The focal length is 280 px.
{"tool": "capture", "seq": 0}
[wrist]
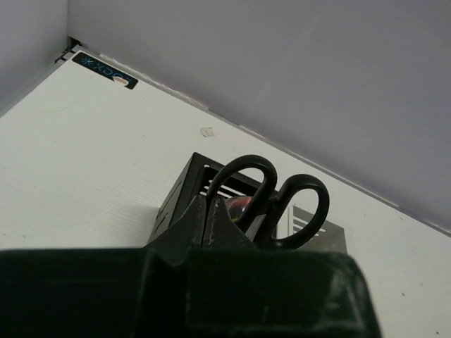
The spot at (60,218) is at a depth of 0.323 metres.
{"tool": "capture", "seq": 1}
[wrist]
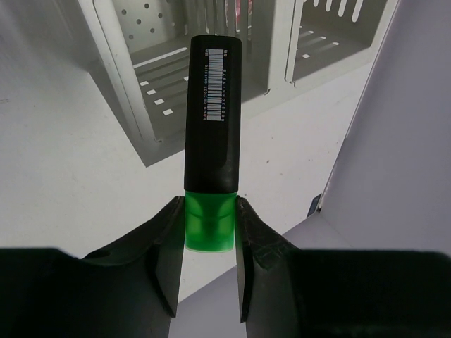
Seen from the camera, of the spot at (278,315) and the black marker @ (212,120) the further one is the black marker @ (212,120).
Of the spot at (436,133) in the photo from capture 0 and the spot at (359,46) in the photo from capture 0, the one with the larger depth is the spot at (436,133) in the photo from capture 0.
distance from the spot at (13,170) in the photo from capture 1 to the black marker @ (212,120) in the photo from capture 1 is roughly 0.221 metres
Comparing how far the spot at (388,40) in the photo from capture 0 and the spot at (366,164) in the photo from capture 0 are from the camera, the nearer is the spot at (388,40) in the photo from capture 0.
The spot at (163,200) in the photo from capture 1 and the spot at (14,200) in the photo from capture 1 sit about 0.178 metres from each other.
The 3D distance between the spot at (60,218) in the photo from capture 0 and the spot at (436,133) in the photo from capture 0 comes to 0.663 metres.
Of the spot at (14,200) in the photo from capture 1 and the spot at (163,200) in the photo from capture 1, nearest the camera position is the spot at (14,200) in the photo from capture 1.
